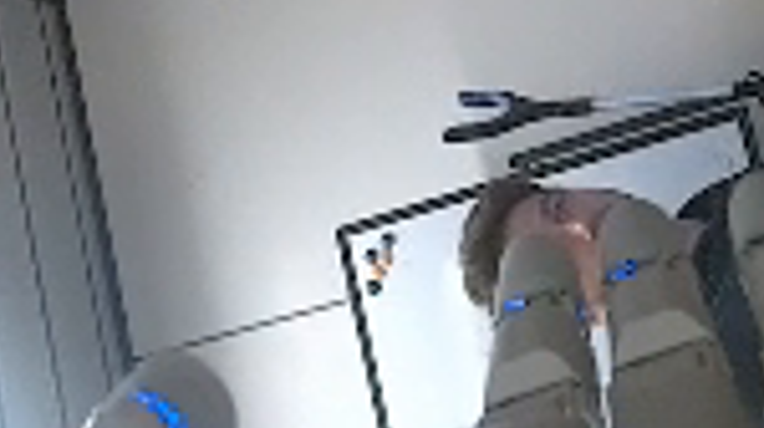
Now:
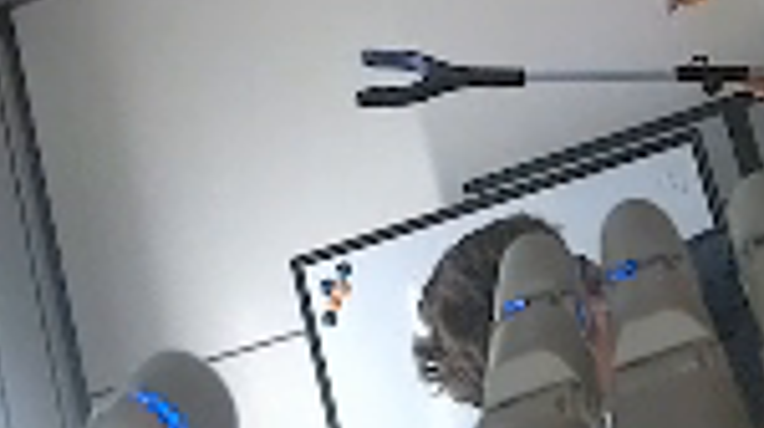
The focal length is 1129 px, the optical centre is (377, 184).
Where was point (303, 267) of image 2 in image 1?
[348, 236]
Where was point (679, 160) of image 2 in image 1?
[725, 135]
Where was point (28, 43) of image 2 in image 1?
[77, 12]
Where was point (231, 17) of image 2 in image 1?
out of view
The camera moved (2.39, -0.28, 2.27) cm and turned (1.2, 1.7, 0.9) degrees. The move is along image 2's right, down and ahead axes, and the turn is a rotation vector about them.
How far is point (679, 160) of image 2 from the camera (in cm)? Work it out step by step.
In image 1: (725, 135)
Lens distortion: small
Corrected for the turn = (725, 135) rotated by (-1.2, -1.7, -0.9) degrees = (688, 154)
Disparity in x = 688 − 679 = 9 px, too small to triangulate
Depth by eye ≈ 196.7 cm
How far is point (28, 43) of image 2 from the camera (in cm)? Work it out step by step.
In image 1: (77, 12)
Lens distortion: small, but non-square pixels can throw off triangulation
Depth by eye ≈ 274.0 cm
